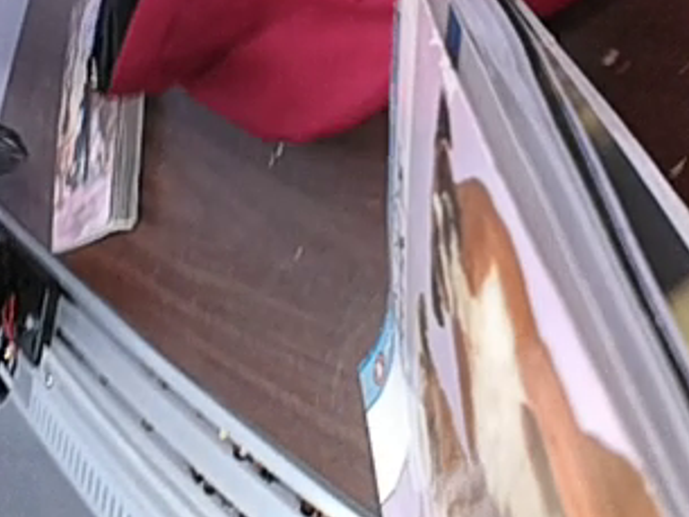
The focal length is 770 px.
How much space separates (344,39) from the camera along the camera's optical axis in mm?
255

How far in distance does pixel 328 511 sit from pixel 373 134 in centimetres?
15.7

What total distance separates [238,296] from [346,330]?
0.255 ft

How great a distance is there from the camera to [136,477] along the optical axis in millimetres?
420

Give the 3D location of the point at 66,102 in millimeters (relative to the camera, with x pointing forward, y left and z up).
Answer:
(547, 211, 115)

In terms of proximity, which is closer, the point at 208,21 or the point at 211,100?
the point at 208,21

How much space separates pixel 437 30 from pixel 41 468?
505 mm

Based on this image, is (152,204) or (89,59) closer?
(152,204)

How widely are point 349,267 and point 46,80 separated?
0.42 metres

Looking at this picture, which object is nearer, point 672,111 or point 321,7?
point 672,111

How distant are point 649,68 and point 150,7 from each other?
16.4 cm

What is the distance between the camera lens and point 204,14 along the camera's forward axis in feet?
0.83

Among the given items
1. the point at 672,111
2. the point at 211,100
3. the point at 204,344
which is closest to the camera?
the point at 672,111

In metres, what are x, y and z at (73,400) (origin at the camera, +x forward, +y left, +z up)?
(0.490, 0.182, -0.098)

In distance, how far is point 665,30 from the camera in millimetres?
216

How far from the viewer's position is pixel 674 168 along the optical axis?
21.2 cm

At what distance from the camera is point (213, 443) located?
373 mm

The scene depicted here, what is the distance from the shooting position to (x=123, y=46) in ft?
0.85

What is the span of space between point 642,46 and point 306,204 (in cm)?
16.4

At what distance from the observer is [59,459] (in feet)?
1.66

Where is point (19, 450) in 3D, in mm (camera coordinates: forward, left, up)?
(566, 260, -157)

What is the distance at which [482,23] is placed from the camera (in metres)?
0.12

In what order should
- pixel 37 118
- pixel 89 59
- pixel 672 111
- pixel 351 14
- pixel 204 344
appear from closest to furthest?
1. pixel 672 111
2. pixel 351 14
3. pixel 204 344
4. pixel 89 59
5. pixel 37 118
